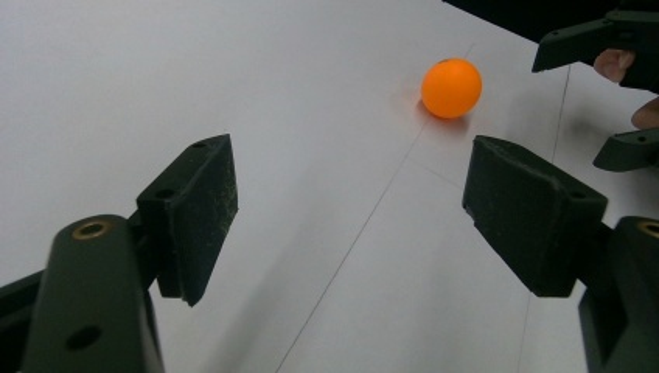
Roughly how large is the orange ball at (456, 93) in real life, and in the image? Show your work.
Real size ≈ 3.8 cm
Edges: (431, 68), (471, 108)
Size in pixels = sqrt((471 - 431)^2 + (108 - 68)^2) = 57 px
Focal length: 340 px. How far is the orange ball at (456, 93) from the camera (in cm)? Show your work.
Depth = focal length * real size / size in pixels = 340 * 3.8 / 57 = 22.7 cm
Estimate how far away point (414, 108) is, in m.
0.25
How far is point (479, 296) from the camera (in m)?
0.17
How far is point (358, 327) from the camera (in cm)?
14.8
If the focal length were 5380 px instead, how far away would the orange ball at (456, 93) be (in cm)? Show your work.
Depth = focal length * real size / size in pixels = 5380 * 3.8 / 57 = 358.7 cm
